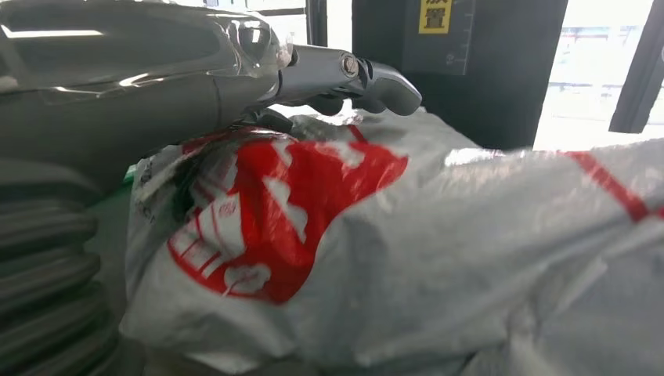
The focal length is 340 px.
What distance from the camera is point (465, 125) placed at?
0.720 ft
